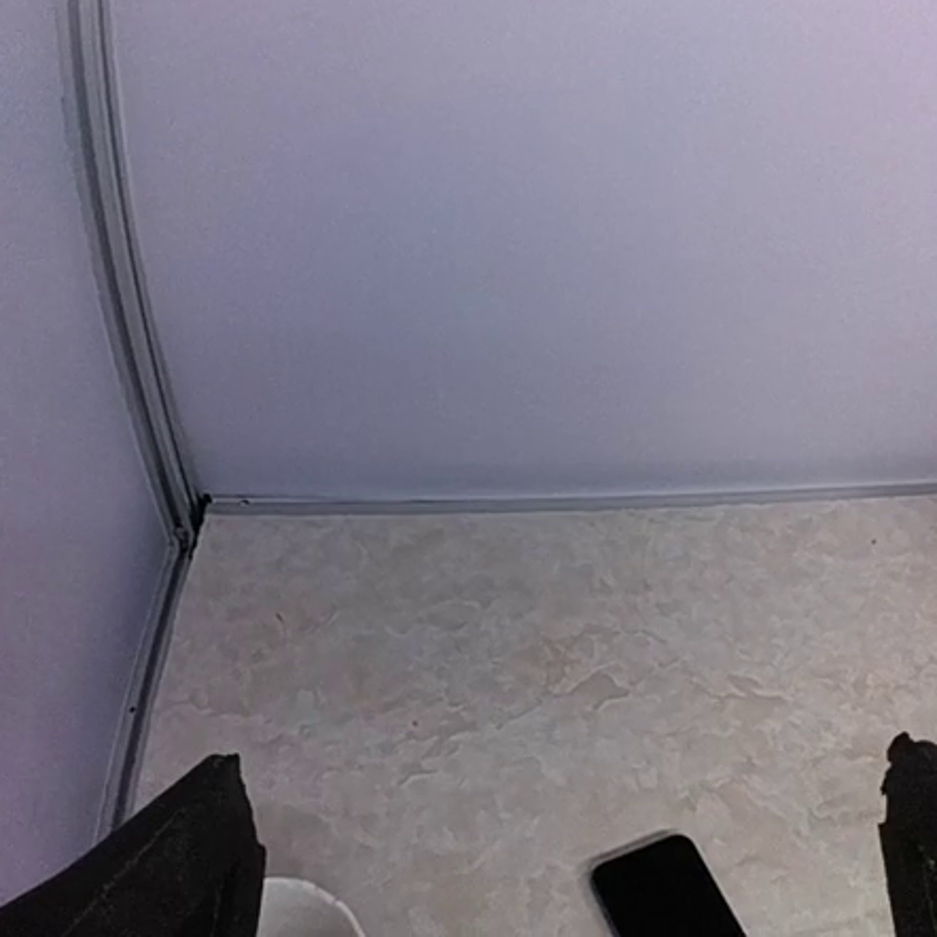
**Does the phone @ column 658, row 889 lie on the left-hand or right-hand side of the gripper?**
right

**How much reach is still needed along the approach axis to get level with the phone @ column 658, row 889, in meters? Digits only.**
0.170

